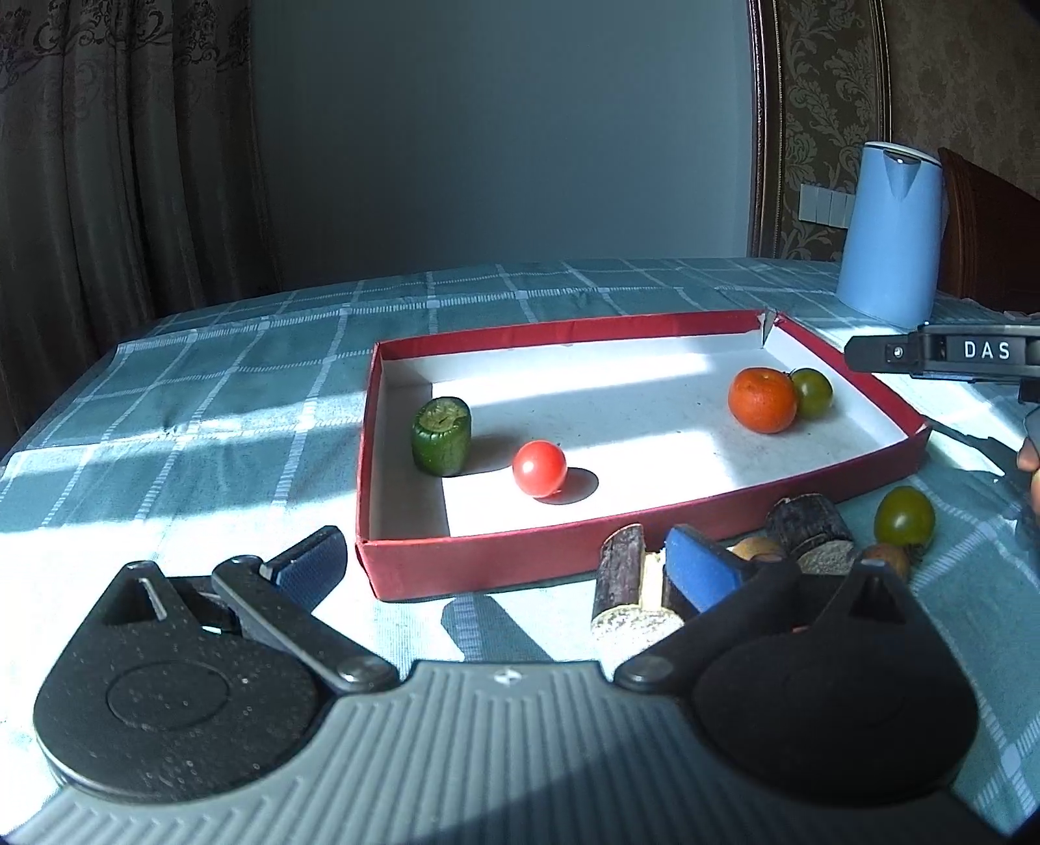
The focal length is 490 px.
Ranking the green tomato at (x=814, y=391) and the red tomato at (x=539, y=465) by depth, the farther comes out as the green tomato.
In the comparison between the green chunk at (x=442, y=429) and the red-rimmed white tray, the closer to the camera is the green chunk.
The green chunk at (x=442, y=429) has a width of three centimetres.
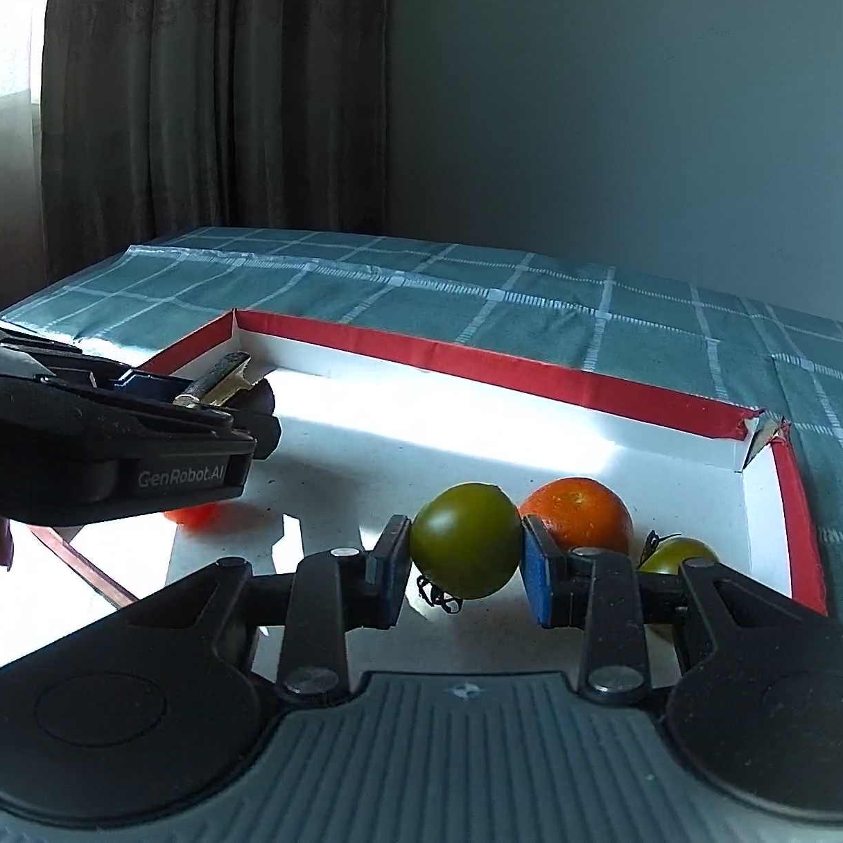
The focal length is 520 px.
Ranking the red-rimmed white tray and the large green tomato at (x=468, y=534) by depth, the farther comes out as the red-rimmed white tray.
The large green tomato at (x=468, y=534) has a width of three centimetres.
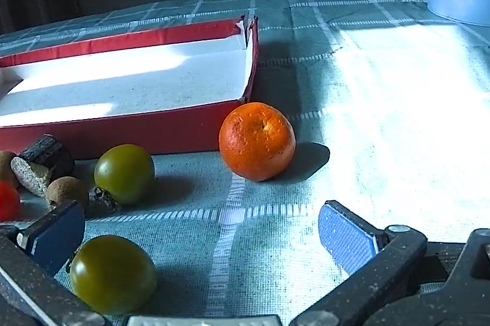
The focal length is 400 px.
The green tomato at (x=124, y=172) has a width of three centimetres.
